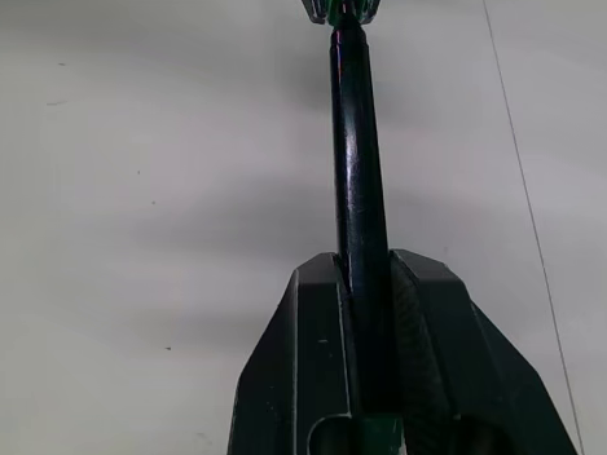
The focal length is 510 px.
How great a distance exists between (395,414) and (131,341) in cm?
13.0

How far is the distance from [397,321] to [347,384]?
0.02 metres

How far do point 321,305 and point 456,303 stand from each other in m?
0.02

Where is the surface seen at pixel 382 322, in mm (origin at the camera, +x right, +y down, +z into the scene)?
(13, 16, 85)

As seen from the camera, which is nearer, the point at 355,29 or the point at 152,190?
the point at 355,29

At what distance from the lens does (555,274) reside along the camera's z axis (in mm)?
283

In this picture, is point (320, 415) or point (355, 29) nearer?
point (320, 415)

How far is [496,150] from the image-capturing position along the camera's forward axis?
0.30 m

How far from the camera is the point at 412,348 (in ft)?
0.24

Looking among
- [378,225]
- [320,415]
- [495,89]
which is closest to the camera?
[320,415]

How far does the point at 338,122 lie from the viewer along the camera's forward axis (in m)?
0.10

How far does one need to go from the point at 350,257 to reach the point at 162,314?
119 millimetres

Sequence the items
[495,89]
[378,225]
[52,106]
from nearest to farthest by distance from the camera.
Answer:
[378,225]
[52,106]
[495,89]

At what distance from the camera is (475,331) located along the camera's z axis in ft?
0.22

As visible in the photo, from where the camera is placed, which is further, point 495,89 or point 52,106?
point 495,89

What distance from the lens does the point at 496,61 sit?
32.8cm

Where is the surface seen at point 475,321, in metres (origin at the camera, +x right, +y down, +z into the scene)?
(0.023, 0.013, 0.069)

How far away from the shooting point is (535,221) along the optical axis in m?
0.29

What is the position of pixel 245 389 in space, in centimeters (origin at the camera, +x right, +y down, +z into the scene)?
(-0.7, 2.1, 6.4)

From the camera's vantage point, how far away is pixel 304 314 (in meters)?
0.07

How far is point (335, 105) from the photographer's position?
0.350 ft

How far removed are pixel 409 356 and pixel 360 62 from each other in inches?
2.54
